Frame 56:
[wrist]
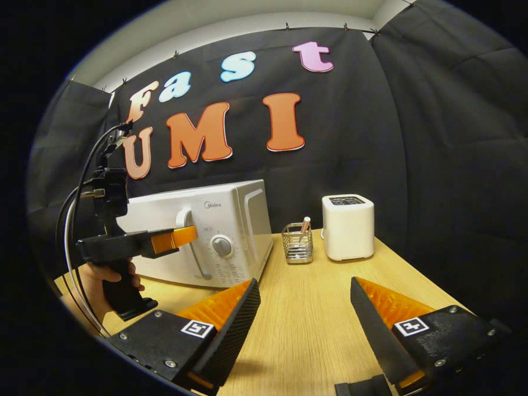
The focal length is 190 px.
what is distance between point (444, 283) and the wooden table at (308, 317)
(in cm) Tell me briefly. Estimated: 73.4 cm.
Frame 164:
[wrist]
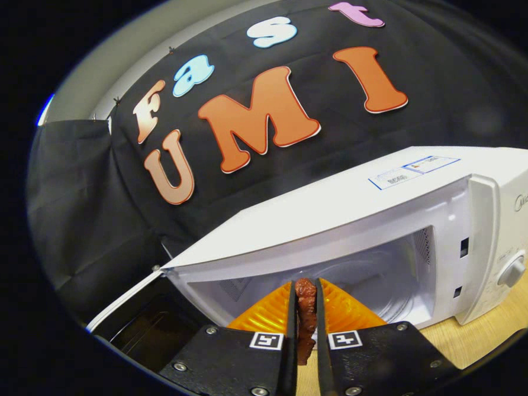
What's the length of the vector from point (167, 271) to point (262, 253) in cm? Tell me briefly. 16.4 cm or so.
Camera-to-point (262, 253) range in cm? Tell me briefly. About 15.0 cm.
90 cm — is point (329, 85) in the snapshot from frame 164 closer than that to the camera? yes
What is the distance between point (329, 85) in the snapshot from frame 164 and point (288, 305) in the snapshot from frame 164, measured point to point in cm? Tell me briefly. Roughly 61.7 cm in a straight line.
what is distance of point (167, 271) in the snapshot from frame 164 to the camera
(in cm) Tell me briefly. It's roughly 21.9 cm from the lens.
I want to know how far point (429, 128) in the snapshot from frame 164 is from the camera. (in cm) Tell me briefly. Looks like 38.3 cm.
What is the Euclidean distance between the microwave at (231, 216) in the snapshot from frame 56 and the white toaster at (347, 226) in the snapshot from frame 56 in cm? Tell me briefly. ~26.9 cm
